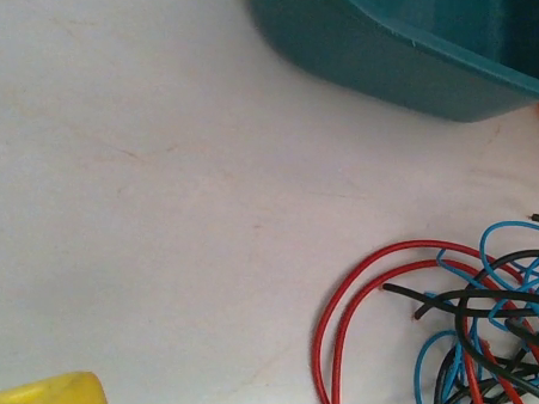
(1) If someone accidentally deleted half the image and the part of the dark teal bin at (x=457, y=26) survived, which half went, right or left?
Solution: left
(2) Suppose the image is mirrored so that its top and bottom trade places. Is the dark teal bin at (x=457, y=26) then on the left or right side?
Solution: right
